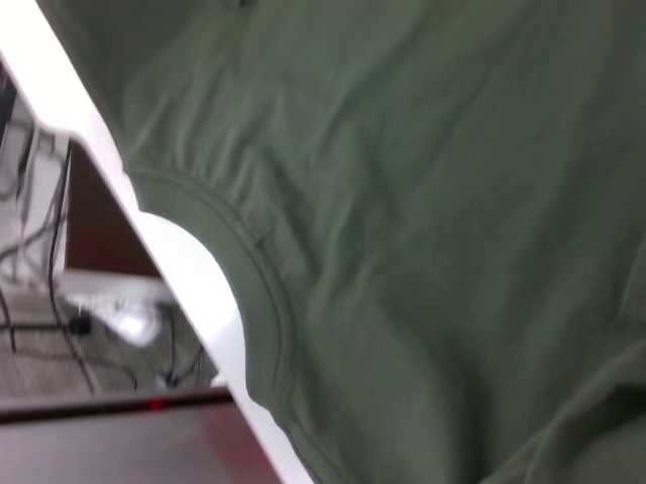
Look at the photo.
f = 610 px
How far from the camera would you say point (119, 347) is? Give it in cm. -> 116.7
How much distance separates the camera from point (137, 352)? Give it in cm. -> 114.0
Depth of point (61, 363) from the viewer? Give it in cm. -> 122.8
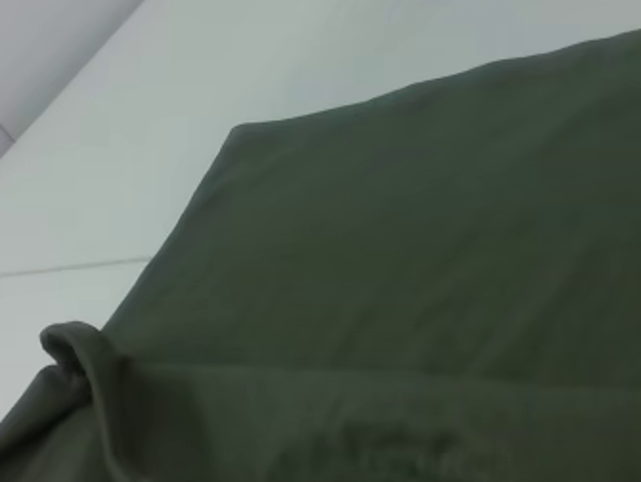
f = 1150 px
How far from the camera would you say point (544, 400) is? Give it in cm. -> 39.4
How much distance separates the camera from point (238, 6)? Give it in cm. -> 93.7
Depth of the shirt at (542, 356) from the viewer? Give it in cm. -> 41.1
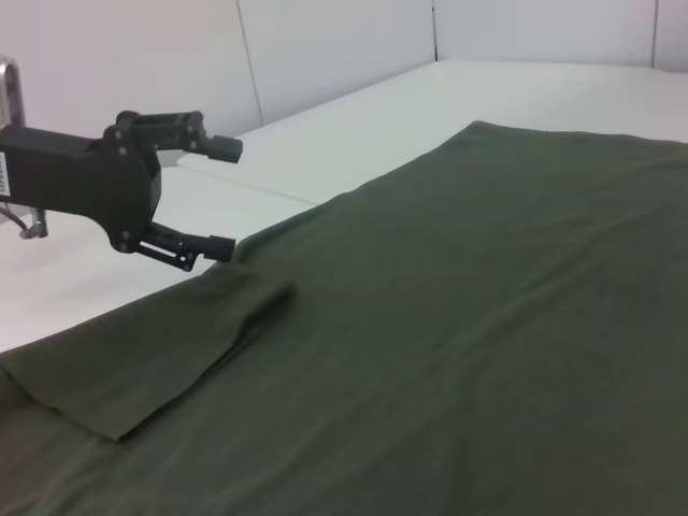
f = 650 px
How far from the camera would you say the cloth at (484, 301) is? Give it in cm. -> 46.6
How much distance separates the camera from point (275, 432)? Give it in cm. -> 37.1
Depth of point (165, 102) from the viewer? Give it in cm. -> 92.0
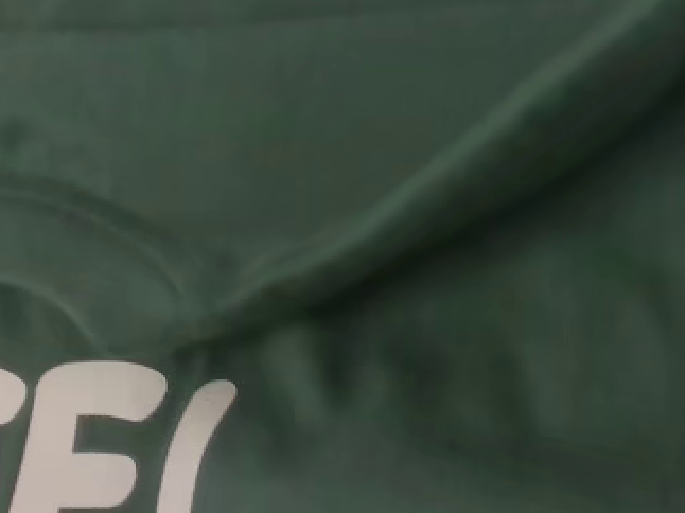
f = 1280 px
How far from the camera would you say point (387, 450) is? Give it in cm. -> 26.0
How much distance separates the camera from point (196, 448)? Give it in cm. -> 28.4
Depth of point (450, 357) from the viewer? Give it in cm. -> 26.3
